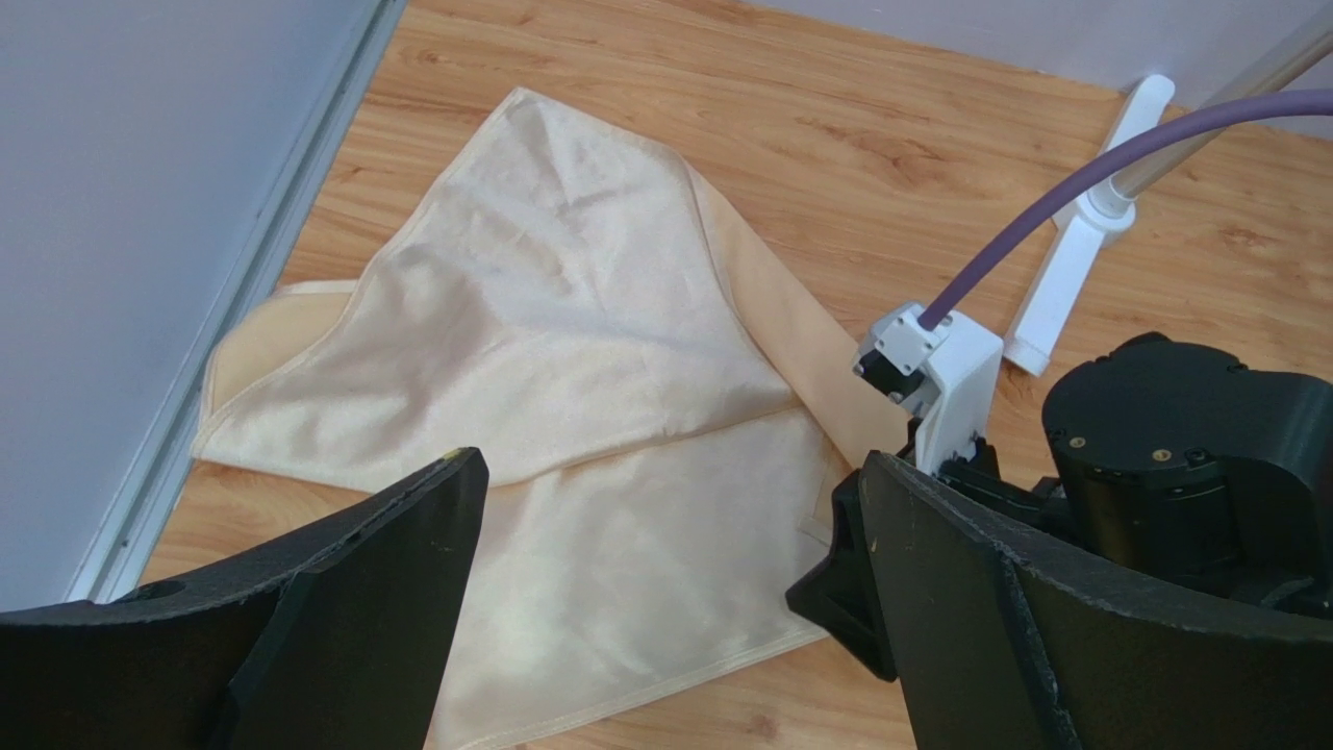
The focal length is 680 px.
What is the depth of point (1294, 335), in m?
0.55
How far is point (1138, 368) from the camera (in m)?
0.21
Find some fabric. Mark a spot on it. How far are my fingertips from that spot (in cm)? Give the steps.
Where the fingertips would meet: pixel (672, 468), depth ≈ 14.9 cm
Fabric: pixel (576, 329), depth ≈ 45.7 cm
Forward = object depth - fingertip depth = 45.7 - 14.9 = 30.8 cm
Right of the fingertips ≈ -6.6 cm
Down from the fingertips ≈ -5.4 cm
Straight-line distance = sqrt(forward^2 + right^2 + down^2) = sqrt(30.8^2 + (-6.6)^2 + (-5.4)^2) = 32.0 cm
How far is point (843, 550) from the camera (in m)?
0.31
